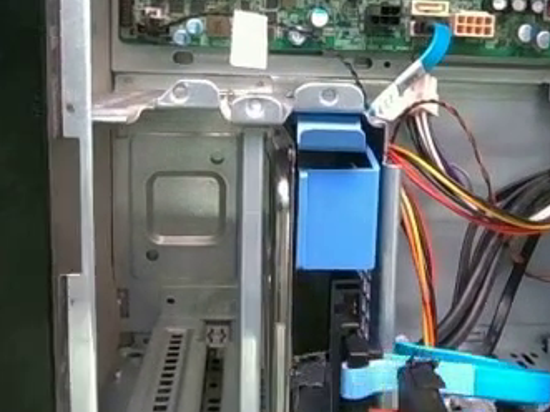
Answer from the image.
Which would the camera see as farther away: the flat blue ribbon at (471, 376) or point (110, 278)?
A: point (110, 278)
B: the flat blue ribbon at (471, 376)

A: point (110, 278)

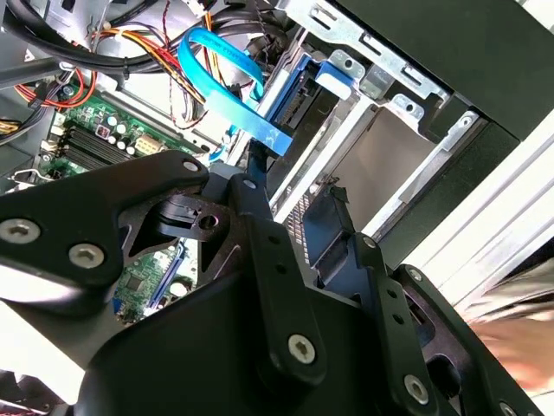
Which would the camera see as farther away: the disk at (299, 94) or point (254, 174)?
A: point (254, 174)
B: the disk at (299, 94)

B: the disk at (299, 94)

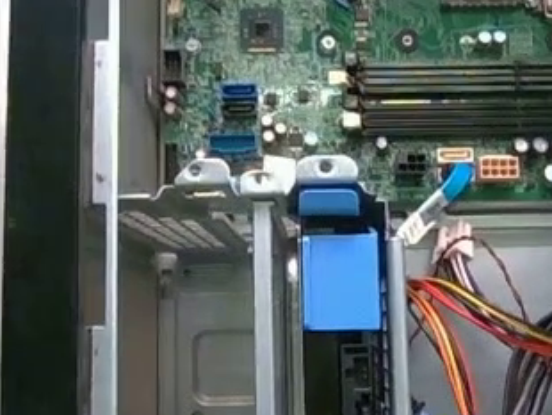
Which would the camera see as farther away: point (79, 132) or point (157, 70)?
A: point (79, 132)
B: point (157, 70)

B: point (157, 70)

